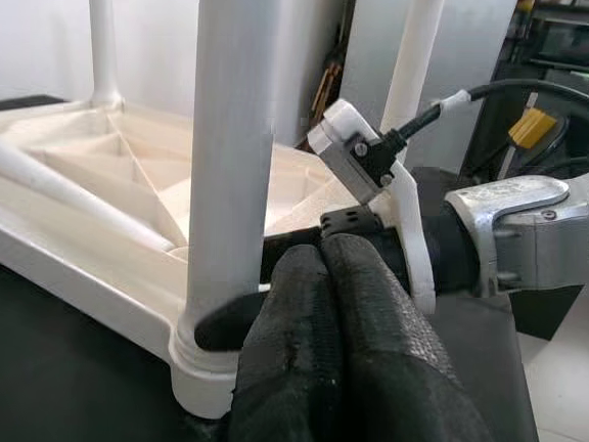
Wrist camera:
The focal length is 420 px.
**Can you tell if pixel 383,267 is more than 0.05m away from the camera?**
Yes.

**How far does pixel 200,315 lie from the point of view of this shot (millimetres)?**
204mm.

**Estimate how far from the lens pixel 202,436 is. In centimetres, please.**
20.9cm.

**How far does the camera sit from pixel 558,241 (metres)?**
0.205m.

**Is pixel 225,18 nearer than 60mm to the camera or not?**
No.

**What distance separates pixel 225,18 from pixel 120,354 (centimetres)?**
19.6cm.

